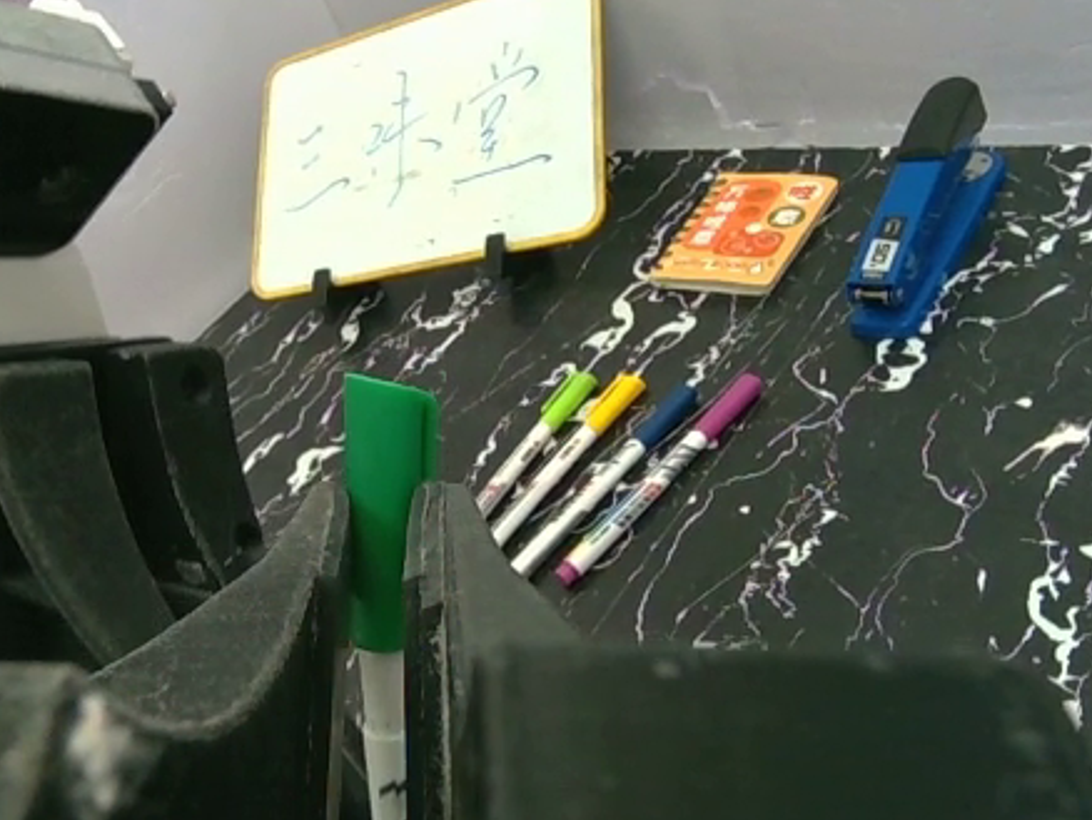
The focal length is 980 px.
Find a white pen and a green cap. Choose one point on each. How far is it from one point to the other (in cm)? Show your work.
White pen: at (627, 387), depth ≈ 52.7 cm
Green cap: at (577, 387), depth ≈ 54.6 cm
Difference across the image ≈ 2.4 cm
Depth difference = 54.6 - 52.7 = 1.9 cm
Straight-line distance = sqrt(difference across the image^2 + depth difference^2) = sqrt(2.4^2 + 1.9^2) = 3.1 cm
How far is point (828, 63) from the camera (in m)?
0.617
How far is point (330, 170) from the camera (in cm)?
76.5
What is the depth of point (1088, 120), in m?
0.526
